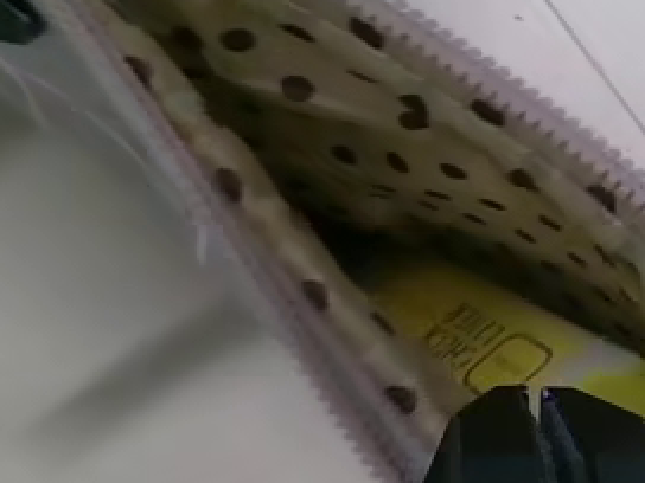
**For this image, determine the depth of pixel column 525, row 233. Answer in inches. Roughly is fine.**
Roughly 6 inches from the viewpoint.

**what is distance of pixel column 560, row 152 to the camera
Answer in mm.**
It's about 125 millimeters away.

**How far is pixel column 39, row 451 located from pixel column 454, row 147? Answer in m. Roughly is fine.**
Approximately 0.10 meters.

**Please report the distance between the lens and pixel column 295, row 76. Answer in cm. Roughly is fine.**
15 centimeters from the camera.

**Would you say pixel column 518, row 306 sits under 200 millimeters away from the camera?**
yes

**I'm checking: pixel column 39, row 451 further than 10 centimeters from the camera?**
yes

